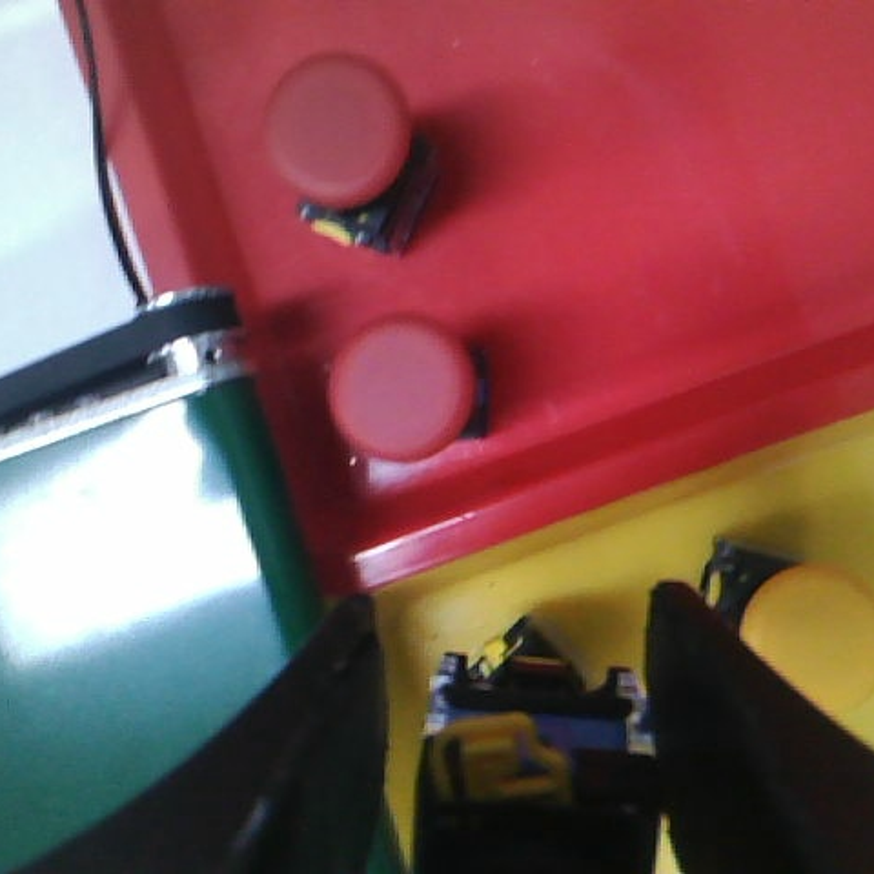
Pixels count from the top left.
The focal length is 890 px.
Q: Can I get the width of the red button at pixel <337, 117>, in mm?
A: 39 mm.
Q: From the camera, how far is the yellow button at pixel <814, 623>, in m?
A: 0.233 m.
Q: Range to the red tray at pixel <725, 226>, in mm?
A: 312 mm.
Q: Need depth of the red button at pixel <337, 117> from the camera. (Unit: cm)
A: 23.3 cm.
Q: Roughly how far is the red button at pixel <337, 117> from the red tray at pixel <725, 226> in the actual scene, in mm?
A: 143 mm.
